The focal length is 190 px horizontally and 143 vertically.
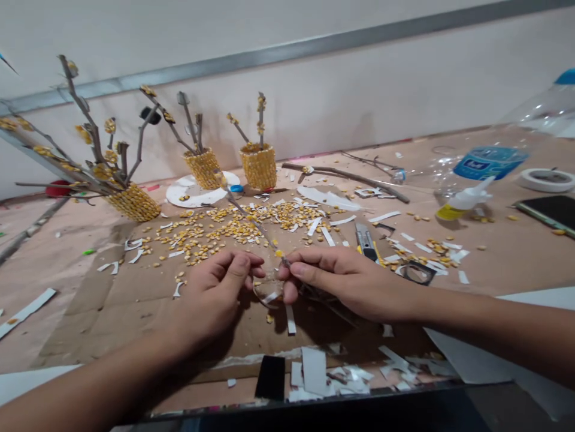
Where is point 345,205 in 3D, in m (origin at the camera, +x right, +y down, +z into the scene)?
(0.114, -0.030, 0.416)

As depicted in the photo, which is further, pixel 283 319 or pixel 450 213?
pixel 450 213

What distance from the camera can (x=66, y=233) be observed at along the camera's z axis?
0.378m

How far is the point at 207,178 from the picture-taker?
44.5cm

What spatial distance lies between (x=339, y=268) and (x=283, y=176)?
15.27 inches

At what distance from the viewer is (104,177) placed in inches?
9.07

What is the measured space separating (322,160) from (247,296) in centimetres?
50.6

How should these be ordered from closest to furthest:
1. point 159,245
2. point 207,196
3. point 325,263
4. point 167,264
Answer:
point 325,263 → point 167,264 → point 159,245 → point 207,196

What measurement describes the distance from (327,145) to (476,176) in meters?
0.348

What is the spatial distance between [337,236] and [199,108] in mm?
514

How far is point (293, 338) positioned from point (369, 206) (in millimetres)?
325

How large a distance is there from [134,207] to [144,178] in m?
0.242

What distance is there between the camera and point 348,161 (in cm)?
56.7

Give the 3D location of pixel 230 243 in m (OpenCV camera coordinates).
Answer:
(-0.107, 0.067, 0.335)

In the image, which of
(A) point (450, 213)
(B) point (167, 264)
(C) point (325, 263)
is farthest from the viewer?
(A) point (450, 213)

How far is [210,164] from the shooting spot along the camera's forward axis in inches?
16.66

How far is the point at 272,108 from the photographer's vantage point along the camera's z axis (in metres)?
0.487

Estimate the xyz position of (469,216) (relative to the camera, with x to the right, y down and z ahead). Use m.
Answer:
(0.313, 0.001, 0.395)

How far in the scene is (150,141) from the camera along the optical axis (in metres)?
0.457

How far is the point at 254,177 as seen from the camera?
16.84 inches

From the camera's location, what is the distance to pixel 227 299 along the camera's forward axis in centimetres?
17.2

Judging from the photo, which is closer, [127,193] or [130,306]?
[130,306]
